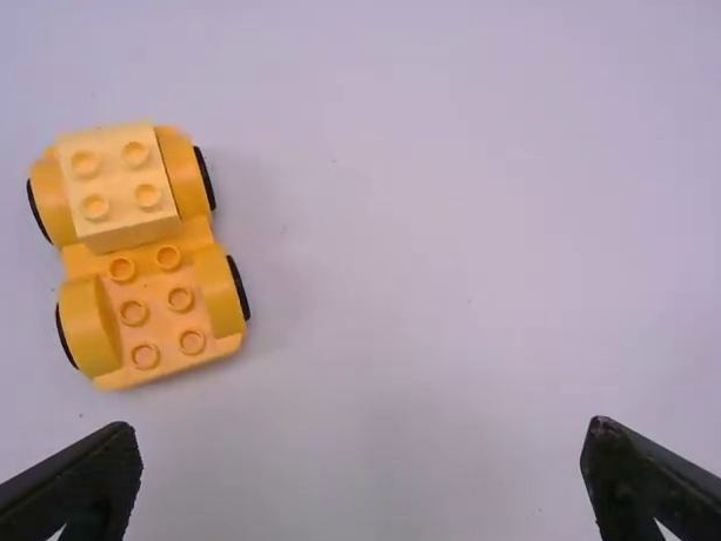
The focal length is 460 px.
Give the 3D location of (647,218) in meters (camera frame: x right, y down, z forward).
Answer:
(0.158, -0.029, 0.254)

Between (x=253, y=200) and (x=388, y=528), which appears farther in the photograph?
(x=253, y=200)

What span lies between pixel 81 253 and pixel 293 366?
0.286 ft

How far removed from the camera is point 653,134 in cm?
27.5

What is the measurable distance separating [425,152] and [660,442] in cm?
17.9

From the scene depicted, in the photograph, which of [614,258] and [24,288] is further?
[614,258]

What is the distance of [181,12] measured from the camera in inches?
8.73

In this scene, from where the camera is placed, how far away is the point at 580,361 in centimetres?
21.8

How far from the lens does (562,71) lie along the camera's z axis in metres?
0.271

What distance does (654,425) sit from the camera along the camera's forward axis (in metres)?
0.218

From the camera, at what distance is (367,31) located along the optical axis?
245mm

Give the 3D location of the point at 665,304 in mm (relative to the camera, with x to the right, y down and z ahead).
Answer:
(159, 18, 240)

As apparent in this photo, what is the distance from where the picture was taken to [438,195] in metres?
0.226

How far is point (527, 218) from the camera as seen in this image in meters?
0.235

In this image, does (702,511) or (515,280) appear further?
(515,280)

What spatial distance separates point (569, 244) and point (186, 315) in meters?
0.187

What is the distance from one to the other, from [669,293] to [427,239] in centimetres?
13.7

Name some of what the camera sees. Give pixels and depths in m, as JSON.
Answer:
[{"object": "pale-yellow brick", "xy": [118, 184], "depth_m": 0.151}]
